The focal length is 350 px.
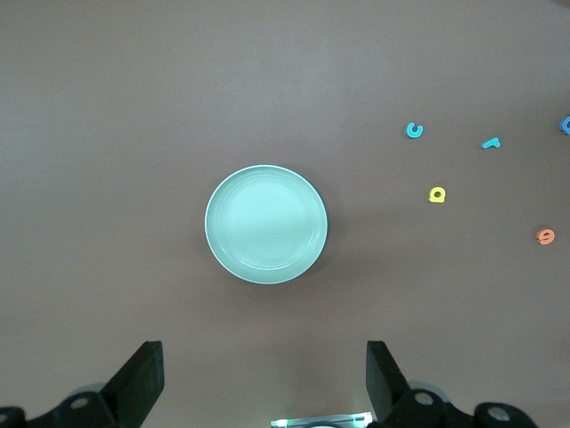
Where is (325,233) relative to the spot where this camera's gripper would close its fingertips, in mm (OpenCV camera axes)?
(71, -38, 392)

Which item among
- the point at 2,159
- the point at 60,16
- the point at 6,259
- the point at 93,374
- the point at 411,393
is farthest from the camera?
the point at 93,374

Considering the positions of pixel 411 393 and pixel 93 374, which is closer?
pixel 411 393

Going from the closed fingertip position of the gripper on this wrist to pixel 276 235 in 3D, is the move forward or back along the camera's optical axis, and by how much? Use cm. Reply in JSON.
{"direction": "forward", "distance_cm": 41.7}

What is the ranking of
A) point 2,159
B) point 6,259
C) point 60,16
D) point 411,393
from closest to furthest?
point 411,393
point 60,16
point 2,159
point 6,259

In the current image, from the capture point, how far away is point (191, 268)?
604mm

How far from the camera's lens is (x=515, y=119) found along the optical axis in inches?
21.16

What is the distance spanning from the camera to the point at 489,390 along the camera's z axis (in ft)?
2.096

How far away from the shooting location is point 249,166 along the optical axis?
56.5 centimetres

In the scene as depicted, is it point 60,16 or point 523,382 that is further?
point 523,382

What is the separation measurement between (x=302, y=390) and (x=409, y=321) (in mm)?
238

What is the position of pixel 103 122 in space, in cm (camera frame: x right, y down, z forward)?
(-29.8, -15.4, 55.5)

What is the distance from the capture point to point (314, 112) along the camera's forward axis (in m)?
0.544

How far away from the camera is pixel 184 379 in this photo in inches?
25.60

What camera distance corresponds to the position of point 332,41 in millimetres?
521

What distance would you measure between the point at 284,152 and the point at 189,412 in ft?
1.738

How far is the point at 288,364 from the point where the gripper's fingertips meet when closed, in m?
0.518

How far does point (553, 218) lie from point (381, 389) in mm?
606

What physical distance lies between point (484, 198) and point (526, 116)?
139 mm

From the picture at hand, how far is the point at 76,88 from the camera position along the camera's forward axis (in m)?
0.545

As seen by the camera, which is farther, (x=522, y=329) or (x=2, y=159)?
(x=522, y=329)

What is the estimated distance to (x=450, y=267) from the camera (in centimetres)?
59.1

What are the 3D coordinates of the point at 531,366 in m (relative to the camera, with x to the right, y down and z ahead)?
(0.446, 0.271, 0.626)

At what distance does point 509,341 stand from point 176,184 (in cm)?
65.0

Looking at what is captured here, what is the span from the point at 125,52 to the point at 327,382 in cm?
66.2

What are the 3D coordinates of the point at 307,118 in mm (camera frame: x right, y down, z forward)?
(32, -158, 546)

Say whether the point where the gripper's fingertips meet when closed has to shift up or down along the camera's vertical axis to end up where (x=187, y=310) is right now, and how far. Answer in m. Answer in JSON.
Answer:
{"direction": "down", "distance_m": 0.105}
